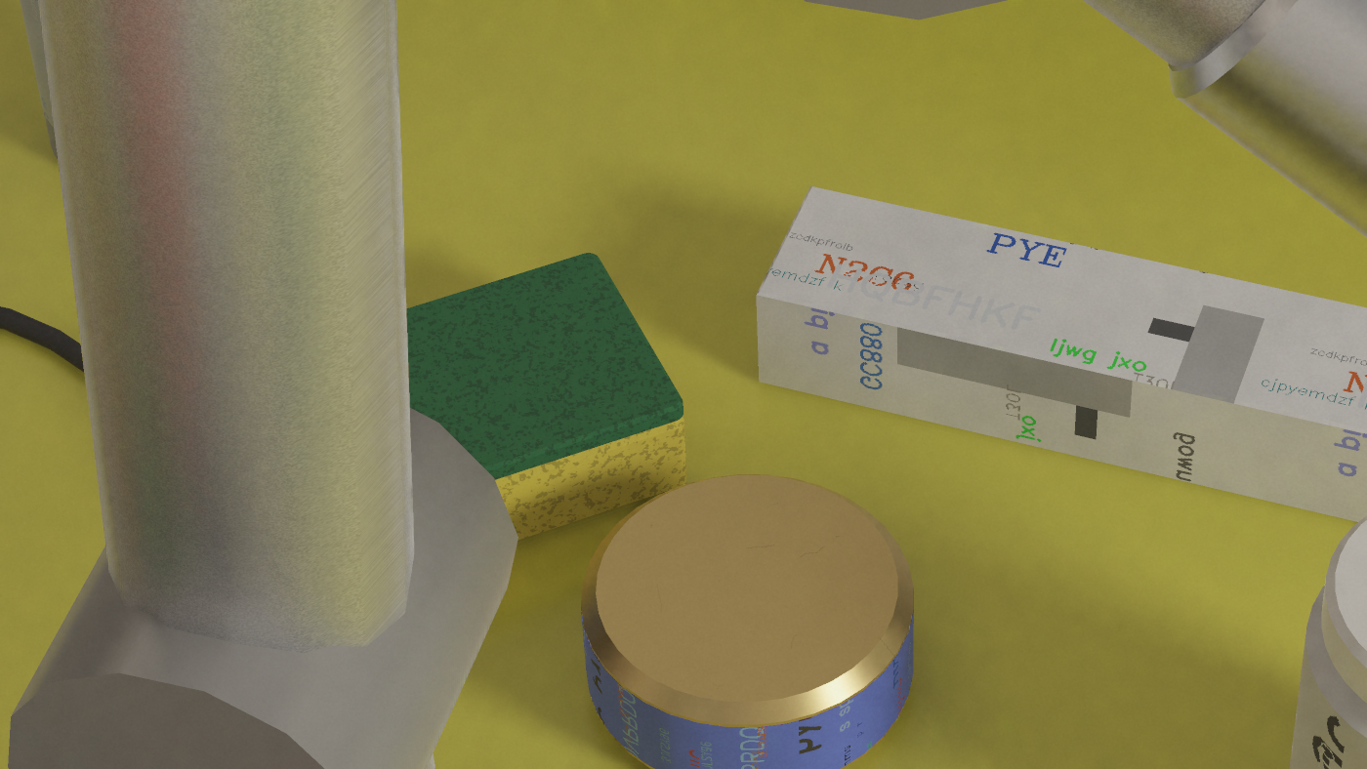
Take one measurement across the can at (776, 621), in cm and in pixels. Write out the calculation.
True size ≈ 8.4 cm
Opposite edges: (582, 621), (913, 621)
Size in pixels = 913 - 582 = 331 px
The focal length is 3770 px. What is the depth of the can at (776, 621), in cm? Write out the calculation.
Depth = focal length × true size / size in pixels = 3770 × 8.4 / 331 = 95.7 cm
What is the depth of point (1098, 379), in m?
1.01
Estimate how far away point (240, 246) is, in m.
0.66
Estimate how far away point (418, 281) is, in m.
1.09
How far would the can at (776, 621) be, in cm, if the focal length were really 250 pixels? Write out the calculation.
Depth = focal length × true size / size in pixels = 250 × 8.4 / 331 = 6.3 cm
